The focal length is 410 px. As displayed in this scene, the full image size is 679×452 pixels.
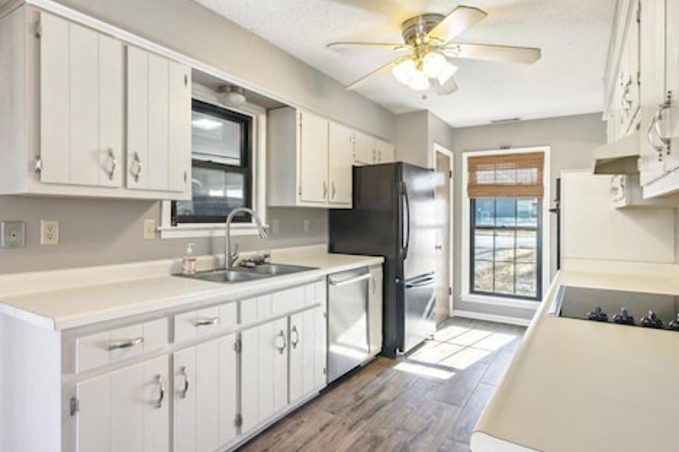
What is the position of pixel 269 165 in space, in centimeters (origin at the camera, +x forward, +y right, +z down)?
(335, -58, -48)

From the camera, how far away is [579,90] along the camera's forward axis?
4163 millimetres

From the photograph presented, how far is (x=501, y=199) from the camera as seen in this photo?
5438 mm

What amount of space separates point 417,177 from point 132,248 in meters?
2.65

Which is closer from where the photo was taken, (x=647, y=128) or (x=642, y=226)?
(x=647, y=128)

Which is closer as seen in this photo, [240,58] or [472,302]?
[240,58]

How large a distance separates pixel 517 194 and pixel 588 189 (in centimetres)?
214

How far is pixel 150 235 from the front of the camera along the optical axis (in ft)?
7.69

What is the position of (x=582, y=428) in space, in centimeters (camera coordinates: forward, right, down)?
(70, 42, 35)

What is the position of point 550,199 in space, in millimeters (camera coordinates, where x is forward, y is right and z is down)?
(5056, 2489, -296)

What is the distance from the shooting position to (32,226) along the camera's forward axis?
183cm

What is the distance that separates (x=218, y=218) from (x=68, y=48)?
53.4 inches

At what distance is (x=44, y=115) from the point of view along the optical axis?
5.48 feet

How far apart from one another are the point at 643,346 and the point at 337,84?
3.30 m

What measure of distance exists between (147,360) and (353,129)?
2.99m

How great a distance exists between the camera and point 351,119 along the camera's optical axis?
4.12 meters

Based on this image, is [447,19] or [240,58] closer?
[447,19]

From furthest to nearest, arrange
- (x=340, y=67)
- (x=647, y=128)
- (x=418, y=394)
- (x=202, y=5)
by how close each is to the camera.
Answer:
1. (x=340, y=67)
2. (x=418, y=394)
3. (x=202, y=5)
4. (x=647, y=128)

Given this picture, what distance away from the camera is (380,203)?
12.5 feet

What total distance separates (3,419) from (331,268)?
201 cm

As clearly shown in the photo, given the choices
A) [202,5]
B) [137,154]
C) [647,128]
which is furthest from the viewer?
[202,5]

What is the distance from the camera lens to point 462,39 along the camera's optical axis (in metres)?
3.11

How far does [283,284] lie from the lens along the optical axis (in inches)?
96.8
